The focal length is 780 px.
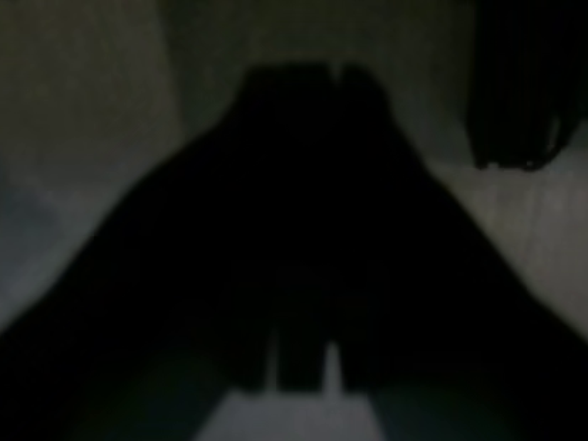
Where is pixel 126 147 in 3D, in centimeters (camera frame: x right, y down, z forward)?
(-17.6, -7.8, 80.7)

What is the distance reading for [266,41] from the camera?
0.710 metres

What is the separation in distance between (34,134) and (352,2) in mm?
360

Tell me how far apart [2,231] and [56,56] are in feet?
0.882

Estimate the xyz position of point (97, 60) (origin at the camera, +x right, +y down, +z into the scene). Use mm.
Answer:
(-188, -155, 734)

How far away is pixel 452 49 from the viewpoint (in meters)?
0.705

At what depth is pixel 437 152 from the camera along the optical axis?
0.792m

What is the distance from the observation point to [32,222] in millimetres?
894

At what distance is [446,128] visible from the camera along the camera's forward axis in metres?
0.771

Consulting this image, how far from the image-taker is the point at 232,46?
0.716m

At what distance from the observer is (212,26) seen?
2.296 feet

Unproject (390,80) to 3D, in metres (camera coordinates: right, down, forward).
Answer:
(0.093, -0.135, 0.733)

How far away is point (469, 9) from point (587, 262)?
366 mm

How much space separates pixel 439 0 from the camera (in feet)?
2.207

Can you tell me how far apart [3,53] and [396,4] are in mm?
377

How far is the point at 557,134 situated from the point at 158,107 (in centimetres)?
39.1

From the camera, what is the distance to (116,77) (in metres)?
0.746

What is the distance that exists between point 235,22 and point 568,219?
423 millimetres
